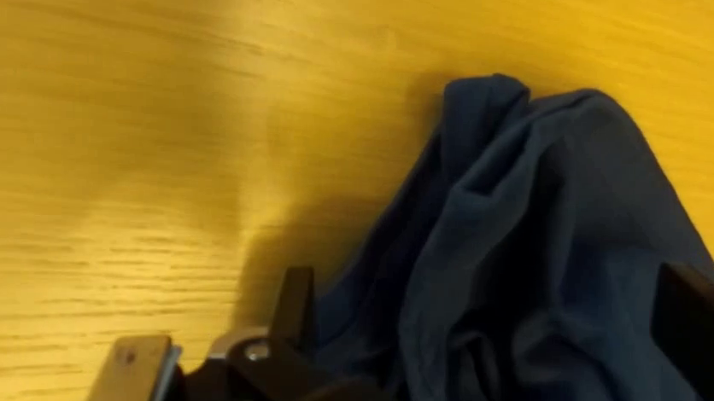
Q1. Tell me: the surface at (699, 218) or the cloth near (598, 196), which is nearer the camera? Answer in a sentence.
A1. Comparing how far the surface at (699, 218) and the cloth near (598, 196) are from the camera, the nearer is the cloth near (598, 196).

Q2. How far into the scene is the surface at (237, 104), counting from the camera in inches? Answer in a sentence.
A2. The distance between the camera and the surface at (237, 104) comes out to 7.1 in.

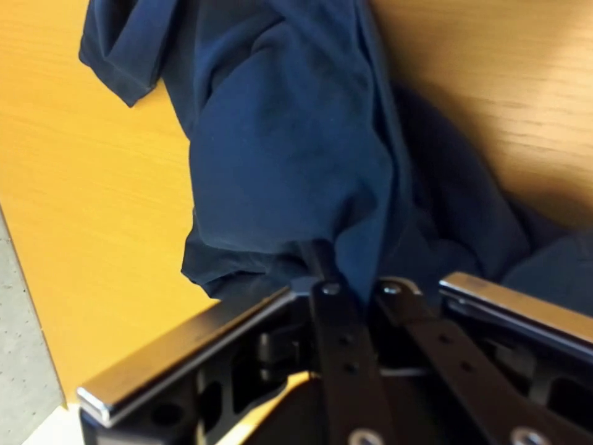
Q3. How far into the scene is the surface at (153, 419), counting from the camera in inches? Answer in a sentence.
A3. The distance between the camera and the surface at (153, 419) comes out to 3.4 in.

